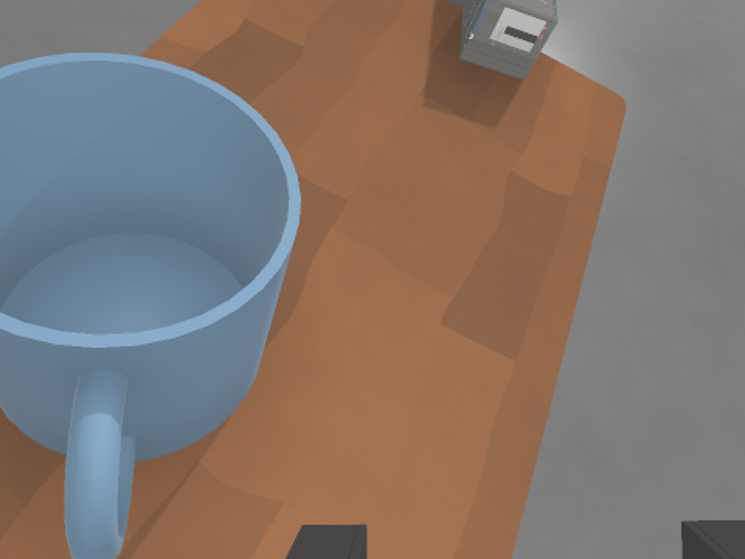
quick check: the mug at (109, 247) left or right of the tool tip
Left.
how far to strafe and how far to raise or lower to aim at the point at (663, 142)
Measure in cm. No need to be exact.
12cm to the right and 14cm up.
How far is the point at (629, 52) laterally from where the fingertips are? Measure in cm. No need to be exact.
11cm to the right.
To point my fingers straight at the mug at (109, 247), up or down in my image?
Up.
Before grasping the point at (51, 225), does the gripper need to go left? Reply YES or NO.
YES.
Advance the TCP 6cm along its approach direction: would it remain short of the mug at (109, 247)? Reply YES or NO.
YES.
